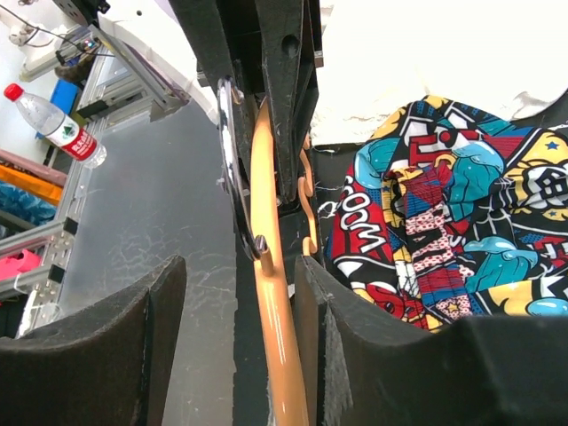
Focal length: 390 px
Q: Pixel x=9, y=27 is it farther from camera than pixel x=87, y=104? True or false?
A: true
Q: From the camera's point of view, is pixel x=355, y=66 more than 1000 millimetres away? True or false?
A: false
Q: What distance separates pixel x=191, y=123 from the camera? (Unit: millimetres) Digits only.
A: 788
Q: Please verify whether the lens is less than 30 millimetres from pixel x=68, y=341. True or false?
A: false
Q: Which one is deeper in the image, pixel x=285, y=352 or pixel x=404, y=170?
A: pixel x=404, y=170
